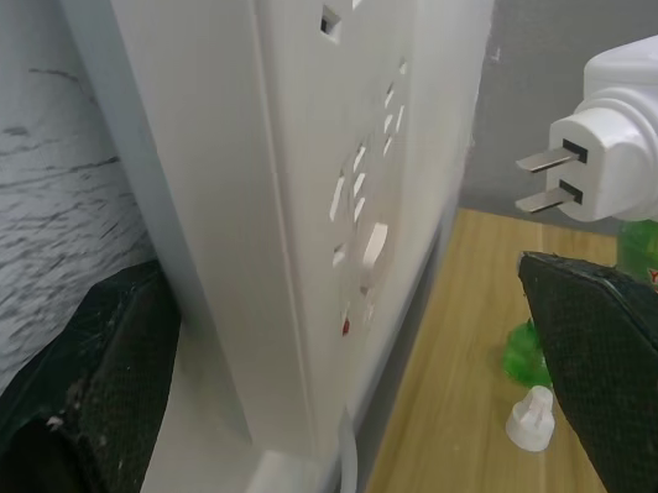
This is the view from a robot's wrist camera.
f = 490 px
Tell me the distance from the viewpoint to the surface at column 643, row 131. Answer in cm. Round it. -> 12 cm from the camera.
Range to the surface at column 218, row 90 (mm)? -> Approximately 59 mm.
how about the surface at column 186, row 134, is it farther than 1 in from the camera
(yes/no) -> Yes
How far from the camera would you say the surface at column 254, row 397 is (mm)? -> Around 98 mm.
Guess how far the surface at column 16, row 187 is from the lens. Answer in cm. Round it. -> 7 cm.
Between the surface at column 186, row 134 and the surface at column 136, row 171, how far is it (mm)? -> 11 mm or so.
